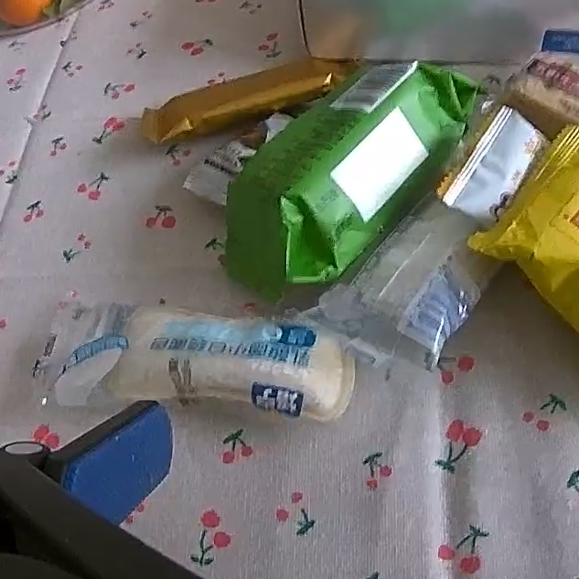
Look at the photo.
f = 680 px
From the viewpoint of someone facing the lens, which side is the gold bar on when compared to the green pack, left or right?
[a] left
[b] right

b

In standard pixel coordinates, does the white-blue bun have a larger x-coordinate than the green pack?
[a] no
[b] yes

a

